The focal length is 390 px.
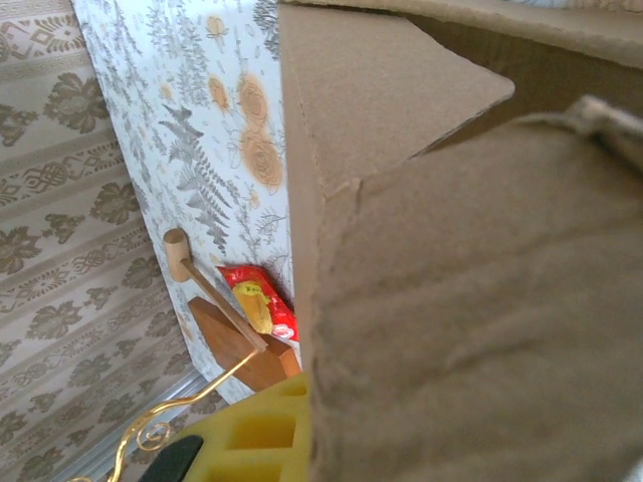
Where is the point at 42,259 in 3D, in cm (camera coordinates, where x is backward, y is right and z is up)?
(-49.5, -36.0, -2.4)

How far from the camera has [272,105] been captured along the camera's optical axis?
9.69 inches

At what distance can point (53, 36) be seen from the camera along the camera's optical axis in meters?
0.389

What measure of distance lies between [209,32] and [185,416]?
0.803 m

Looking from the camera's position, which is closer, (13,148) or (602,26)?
(602,26)

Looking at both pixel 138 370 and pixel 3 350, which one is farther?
pixel 138 370

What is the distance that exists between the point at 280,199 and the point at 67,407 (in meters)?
0.622

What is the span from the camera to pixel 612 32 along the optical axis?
10.8cm

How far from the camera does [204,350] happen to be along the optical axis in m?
0.698

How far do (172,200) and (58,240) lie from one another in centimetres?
18.2

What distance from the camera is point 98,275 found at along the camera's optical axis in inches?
22.44

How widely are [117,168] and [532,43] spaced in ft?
1.674

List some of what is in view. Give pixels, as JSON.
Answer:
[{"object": "cardboard", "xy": [472, 301]}]

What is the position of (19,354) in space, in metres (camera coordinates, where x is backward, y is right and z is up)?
(-0.538, -0.423, -0.159)

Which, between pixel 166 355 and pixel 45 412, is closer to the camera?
pixel 45 412

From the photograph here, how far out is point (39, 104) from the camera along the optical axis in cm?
40.9

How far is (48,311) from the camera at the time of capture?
1.766 feet

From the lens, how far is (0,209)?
1.416 ft
